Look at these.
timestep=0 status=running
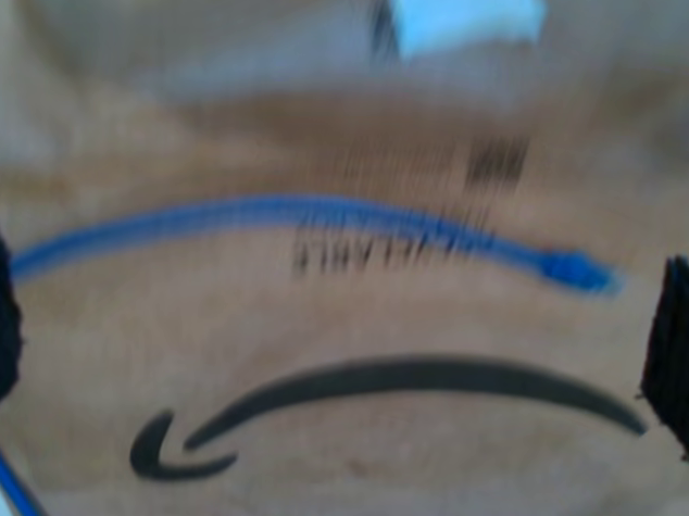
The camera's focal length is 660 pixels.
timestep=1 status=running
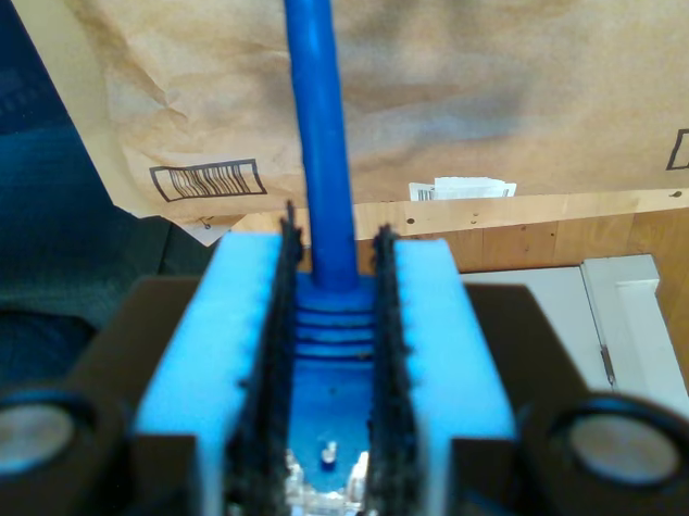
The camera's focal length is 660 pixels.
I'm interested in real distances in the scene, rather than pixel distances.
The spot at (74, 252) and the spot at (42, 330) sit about 11.4 centimetres from each other.
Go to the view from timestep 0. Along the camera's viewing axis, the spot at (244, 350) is 34.8 centimetres out.
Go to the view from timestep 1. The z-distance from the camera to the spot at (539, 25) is 38.5 centimetres.
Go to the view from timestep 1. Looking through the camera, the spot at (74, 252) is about 81.3 centimetres away.
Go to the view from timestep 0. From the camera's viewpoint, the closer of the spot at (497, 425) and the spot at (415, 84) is the spot at (415, 84).
